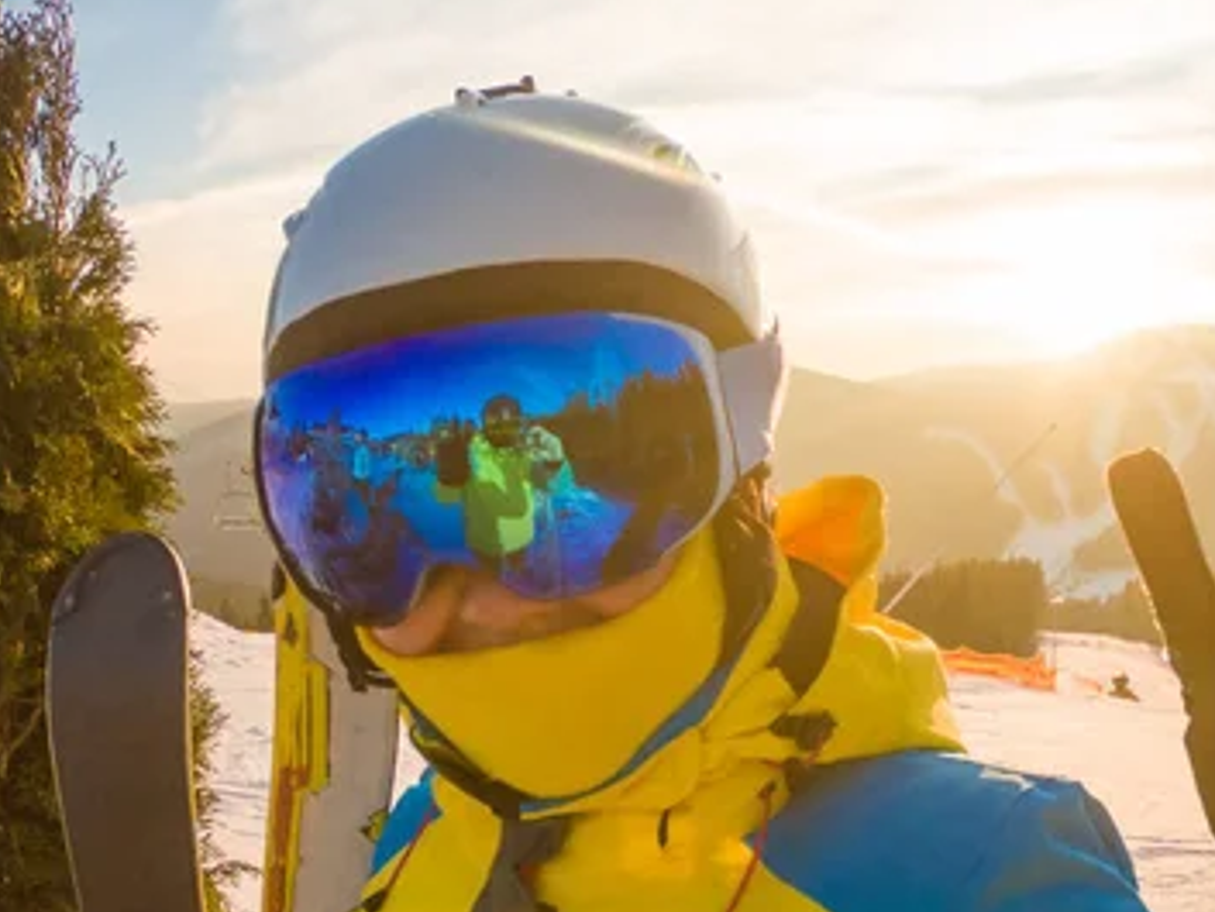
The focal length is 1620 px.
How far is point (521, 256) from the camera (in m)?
0.793
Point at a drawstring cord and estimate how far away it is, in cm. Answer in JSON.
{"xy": [758, 841], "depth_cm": 74.3}
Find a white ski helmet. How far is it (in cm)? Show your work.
Pixel: (528, 239)
Edge pixels: (294, 218), (755, 266)
Span in the image = √((755 - 294)² + (266 - 218)²) = 463 px
Actual span ≈ 23.4 cm
Distance from the camera = focal length · actual span / span in the image = 1620 · 23.4 / 463 = 81.9 cm
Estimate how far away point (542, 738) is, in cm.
75.4
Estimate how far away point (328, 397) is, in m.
0.813
